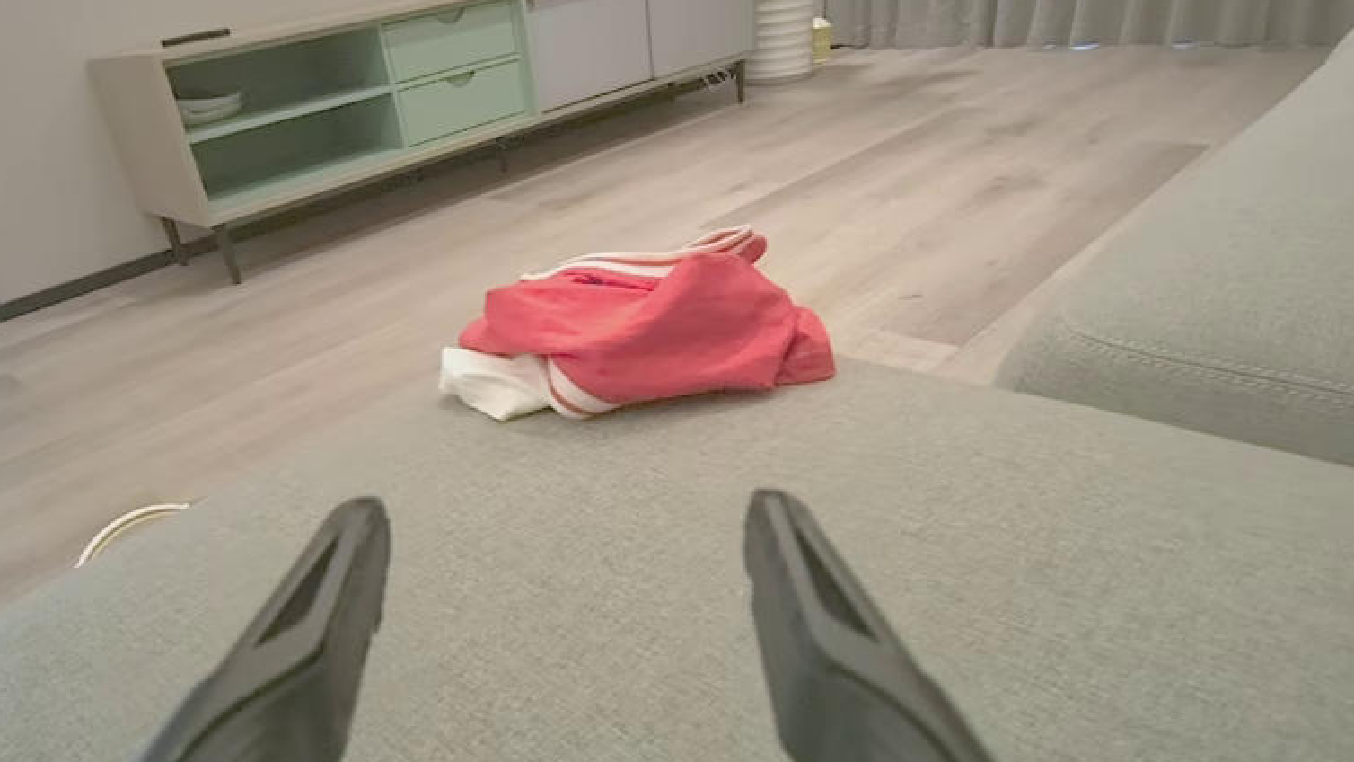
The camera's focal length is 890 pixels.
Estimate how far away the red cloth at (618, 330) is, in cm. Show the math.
True size ≈ 16.0 cm
Opposite edges: (485, 353), (792, 302)
Size in pixels = √((792 - 485)² + (353 - 302)²) = 311 px
Depth = focal length · true size / size in pixels = 890 · 16.0 / 311 = 45.8 cm
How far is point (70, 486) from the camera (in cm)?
128.3
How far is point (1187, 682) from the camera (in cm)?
23.6
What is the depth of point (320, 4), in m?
2.36
